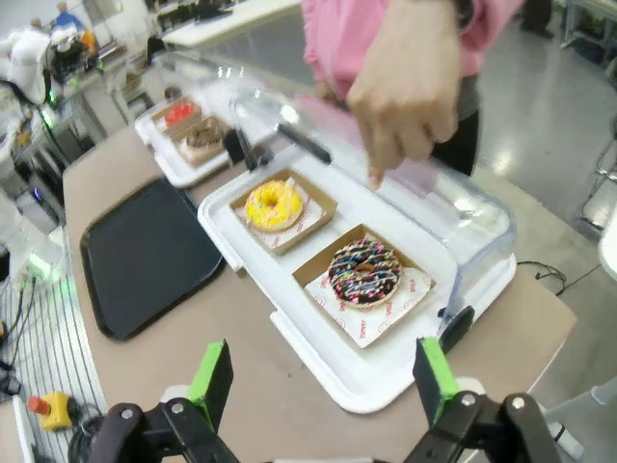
(1) between the spot at pixel x=267, y=45 and the spot at pixel x=518, y=391 which is further from camera
Solution: The spot at pixel x=267, y=45.
(2) At what distance from the camera does the spot at pixel x=191, y=302 appear?
Solution: About 19.8 inches.
(3) Can you measure the spot at pixel x=202, y=291 to the spot at pixel x=191, y=302?
Solution: About 1.0 inches.
(4) depth from camera for the spot at pixel x=202, y=291
Solution: About 20.2 inches.
(5) Depth reading at the spot at pixel x=539, y=354?
Solution: About 13.6 inches.
(6) Tell me if the spot at pixel x=171, y=442 is nearer to the camera than 2 inches.
Solution: No.
(7) Can you measure the spot at pixel x=171, y=442 to the spot at pixel x=267, y=45?
Solution: About 157.2 inches.
(8) Could you check if the spot at pixel x=410, y=242 is closer to the camera than 13 inches?
Solution: No.
